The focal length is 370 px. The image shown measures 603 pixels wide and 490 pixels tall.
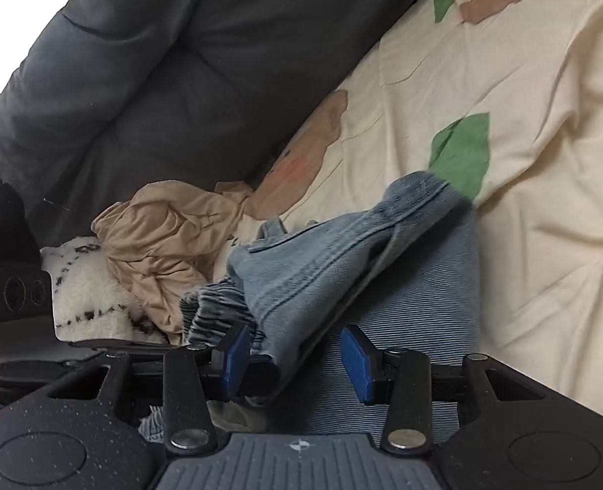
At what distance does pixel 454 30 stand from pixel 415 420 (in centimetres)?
33.9

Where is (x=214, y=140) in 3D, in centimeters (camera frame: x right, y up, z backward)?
(-11.3, 13.7, -45.9)

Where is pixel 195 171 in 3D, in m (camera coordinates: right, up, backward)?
(-0.147, 0.102, -0.493)

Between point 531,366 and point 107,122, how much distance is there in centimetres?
56.7

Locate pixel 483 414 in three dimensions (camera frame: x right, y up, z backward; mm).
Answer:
(36, -33, -61)

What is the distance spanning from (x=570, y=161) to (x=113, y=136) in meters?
0.549

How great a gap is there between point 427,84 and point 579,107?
144 millimetres

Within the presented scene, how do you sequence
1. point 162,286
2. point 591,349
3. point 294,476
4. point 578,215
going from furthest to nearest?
point 162,286 → point 578,215 → point 591,349 → point 294,476

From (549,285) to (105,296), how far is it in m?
0.479

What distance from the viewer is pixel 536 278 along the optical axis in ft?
0.576

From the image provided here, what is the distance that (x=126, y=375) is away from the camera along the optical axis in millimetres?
76

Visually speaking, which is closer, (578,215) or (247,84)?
(578,215)

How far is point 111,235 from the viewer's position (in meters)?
0.475

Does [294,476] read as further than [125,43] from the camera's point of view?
No

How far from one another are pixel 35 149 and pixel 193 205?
30.5 centimetres

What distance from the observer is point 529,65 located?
0.637 ft

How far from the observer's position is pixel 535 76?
0.188 m

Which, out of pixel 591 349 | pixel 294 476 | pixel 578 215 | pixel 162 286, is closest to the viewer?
pixel 294 476

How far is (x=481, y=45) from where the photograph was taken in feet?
0.792

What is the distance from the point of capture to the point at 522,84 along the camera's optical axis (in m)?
0.196

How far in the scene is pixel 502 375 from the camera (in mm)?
76

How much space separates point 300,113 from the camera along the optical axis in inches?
17.72
